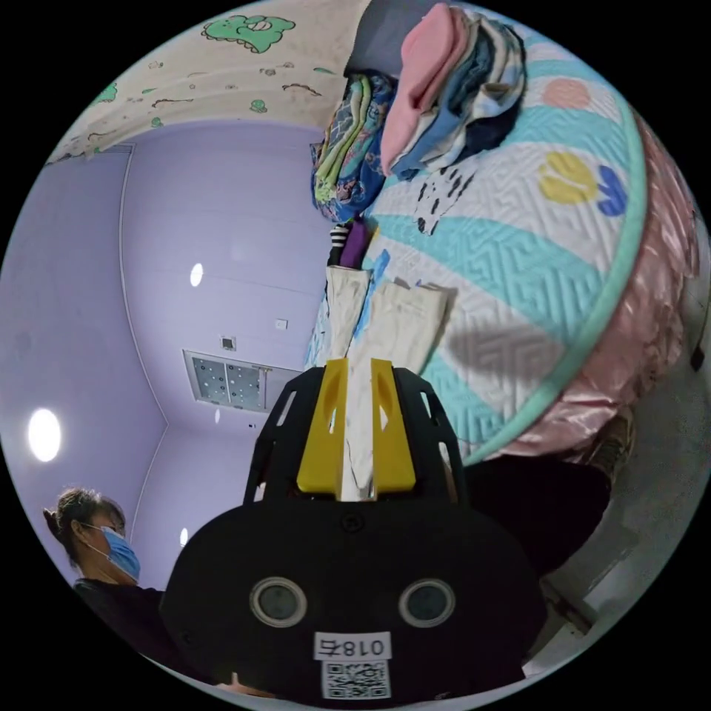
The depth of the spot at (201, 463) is 246.5 cm.
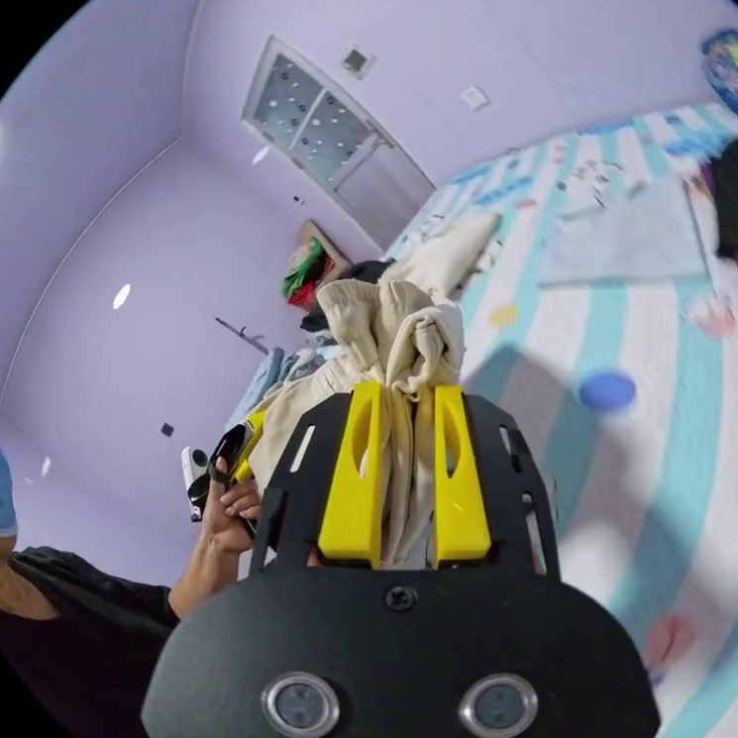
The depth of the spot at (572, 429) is 23.6 cm.
